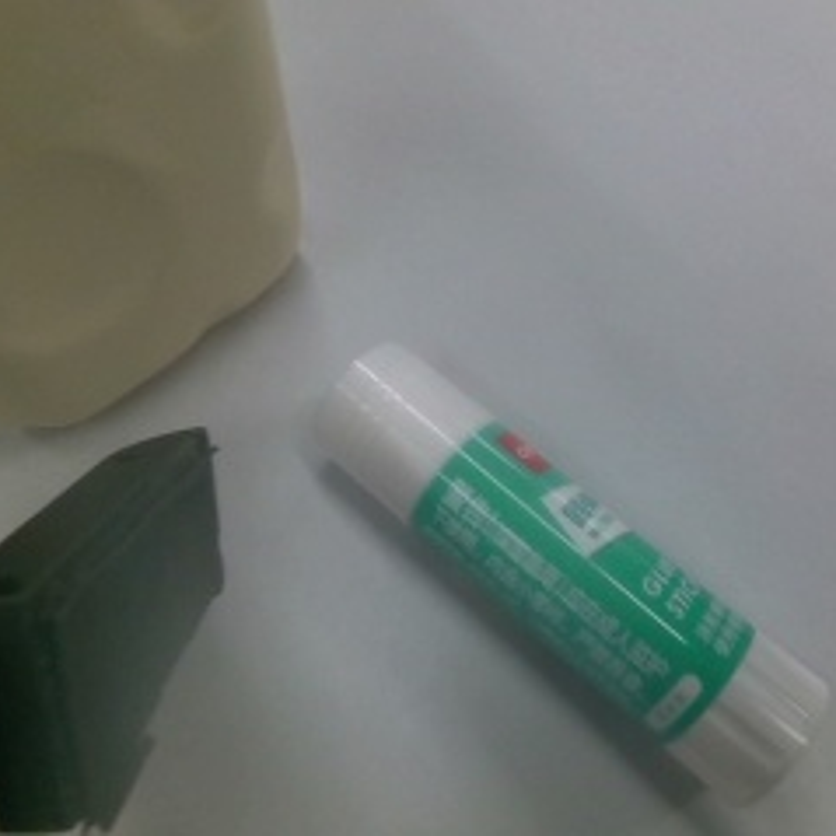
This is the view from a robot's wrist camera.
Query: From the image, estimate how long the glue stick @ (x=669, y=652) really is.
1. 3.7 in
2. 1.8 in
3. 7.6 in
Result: 1.
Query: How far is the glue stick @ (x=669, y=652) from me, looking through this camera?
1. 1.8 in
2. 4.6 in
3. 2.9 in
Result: 2.
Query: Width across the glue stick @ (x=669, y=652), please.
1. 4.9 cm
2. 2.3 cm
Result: 2.
